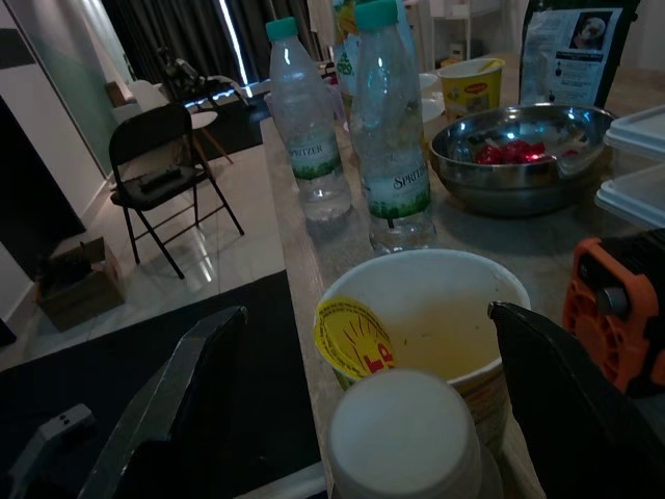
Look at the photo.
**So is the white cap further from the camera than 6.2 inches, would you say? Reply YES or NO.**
NO

